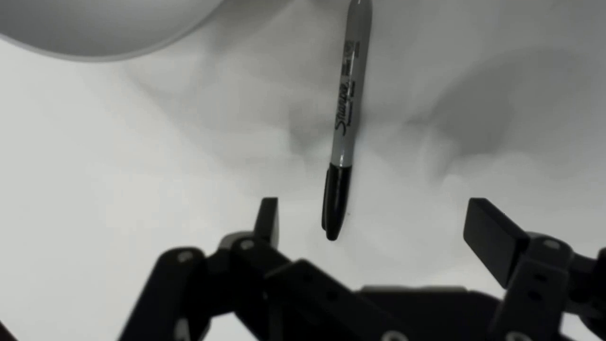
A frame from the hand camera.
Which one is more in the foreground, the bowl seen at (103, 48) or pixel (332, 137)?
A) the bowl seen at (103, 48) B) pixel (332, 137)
A
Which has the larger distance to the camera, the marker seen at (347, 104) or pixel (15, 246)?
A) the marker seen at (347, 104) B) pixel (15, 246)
B
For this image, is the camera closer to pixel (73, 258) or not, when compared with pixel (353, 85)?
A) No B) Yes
A
